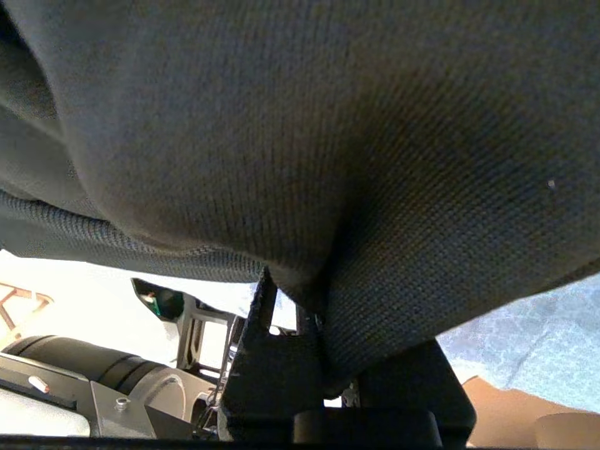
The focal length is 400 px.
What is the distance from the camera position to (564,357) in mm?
143

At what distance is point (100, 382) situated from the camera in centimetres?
36.4

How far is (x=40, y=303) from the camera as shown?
1.408 m

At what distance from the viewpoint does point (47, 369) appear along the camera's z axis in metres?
0.347

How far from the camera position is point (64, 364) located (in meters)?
0.380

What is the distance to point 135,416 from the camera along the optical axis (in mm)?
308

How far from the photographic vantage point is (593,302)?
0.122 m

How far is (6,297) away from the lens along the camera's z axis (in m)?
1.406

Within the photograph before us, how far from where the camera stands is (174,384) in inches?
16.19
